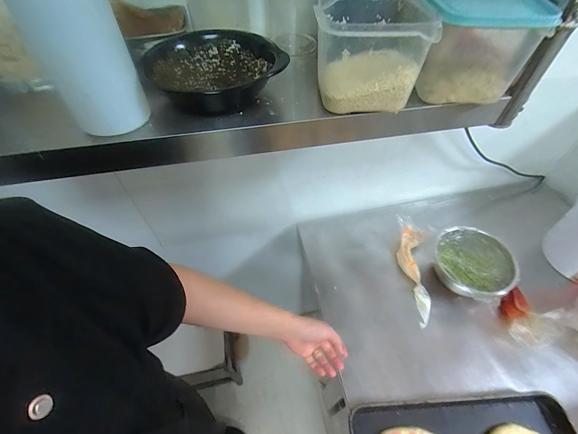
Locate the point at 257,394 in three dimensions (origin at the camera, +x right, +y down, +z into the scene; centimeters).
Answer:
(-13.7, 76.0, 124.8)

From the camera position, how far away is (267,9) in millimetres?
408

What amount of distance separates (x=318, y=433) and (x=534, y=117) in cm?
127.3

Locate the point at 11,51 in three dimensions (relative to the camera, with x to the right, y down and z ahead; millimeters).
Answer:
(-305, -181, 319)

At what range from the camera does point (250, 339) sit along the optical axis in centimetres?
131.8

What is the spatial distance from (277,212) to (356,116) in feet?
1.627

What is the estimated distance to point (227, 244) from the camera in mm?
861

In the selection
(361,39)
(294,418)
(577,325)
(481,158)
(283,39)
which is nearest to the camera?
(361,39)

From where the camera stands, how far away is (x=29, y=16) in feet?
0.815

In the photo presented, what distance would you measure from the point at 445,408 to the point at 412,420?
69mm

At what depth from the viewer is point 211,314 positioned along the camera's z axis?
1.405ft

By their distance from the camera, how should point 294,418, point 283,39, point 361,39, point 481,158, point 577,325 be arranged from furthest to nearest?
point 294,418 > point 481,158 > point 577,325 > point 283,39 > point 361,39

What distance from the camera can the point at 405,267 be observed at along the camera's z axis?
0.717m

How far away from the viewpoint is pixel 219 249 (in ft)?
2.849

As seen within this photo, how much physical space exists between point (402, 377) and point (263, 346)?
822mm

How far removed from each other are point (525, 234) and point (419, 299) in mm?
594

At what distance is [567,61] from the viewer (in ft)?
2.037

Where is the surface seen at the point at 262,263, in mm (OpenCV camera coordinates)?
(-84, 147, 931)

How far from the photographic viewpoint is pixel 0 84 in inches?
13.54

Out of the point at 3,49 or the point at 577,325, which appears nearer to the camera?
the point at 3,49

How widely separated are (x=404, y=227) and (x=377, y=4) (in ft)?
1.836

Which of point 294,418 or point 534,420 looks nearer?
point 534,420

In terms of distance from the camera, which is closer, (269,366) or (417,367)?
(417,367)
